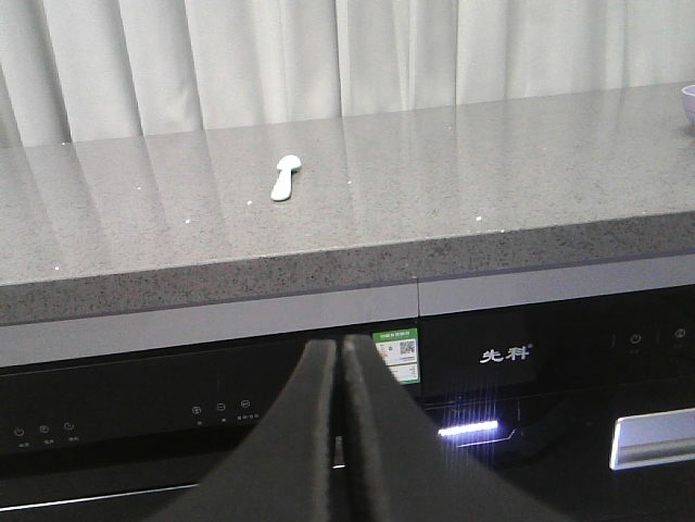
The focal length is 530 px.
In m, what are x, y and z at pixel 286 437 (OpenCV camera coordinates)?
(-0.007, 0.029, 0.078)

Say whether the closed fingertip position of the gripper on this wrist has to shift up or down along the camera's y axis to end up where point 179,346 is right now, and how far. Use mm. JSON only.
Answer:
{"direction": "down", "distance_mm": 73}

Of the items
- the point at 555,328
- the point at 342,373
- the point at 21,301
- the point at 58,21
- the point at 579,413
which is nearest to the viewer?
the point at 342,373

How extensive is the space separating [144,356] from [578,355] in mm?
432

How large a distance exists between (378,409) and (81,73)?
109.4 centimetres

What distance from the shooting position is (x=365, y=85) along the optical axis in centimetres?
105.2

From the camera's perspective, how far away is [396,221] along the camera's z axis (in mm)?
527

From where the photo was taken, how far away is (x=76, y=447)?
54.8 centimetres

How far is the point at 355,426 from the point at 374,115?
39.05 inches

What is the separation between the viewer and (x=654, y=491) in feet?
2.119

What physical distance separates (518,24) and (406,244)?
75.6cm

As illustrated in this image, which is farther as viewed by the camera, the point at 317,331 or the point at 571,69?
the point at 571,69

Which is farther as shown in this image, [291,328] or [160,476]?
[160,476]

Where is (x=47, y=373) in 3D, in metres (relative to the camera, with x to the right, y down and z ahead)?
(-0.271, 0.127, 0.512)

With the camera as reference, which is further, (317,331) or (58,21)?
(58,21)

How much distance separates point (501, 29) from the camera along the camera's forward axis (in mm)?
1019

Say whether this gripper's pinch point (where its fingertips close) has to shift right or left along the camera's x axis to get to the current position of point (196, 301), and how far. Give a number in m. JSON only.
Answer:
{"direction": "left", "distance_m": 0.127}

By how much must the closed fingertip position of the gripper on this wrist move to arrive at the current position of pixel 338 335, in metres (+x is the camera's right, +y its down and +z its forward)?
(0.003, 0.065, 0.408)

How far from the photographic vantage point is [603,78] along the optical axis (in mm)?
1081

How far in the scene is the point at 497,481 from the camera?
68 mm

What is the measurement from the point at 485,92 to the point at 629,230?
2.104 ft

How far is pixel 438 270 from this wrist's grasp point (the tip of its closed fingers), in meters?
0.385

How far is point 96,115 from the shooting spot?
1045mm

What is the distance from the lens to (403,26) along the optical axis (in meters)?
1.024

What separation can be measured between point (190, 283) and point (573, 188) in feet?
1.300

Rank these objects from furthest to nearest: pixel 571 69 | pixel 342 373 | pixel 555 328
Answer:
pixel 571 69 > pixel 555 328 > pixel 342 373

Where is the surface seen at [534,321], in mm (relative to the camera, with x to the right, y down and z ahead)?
(198, 82, 539)
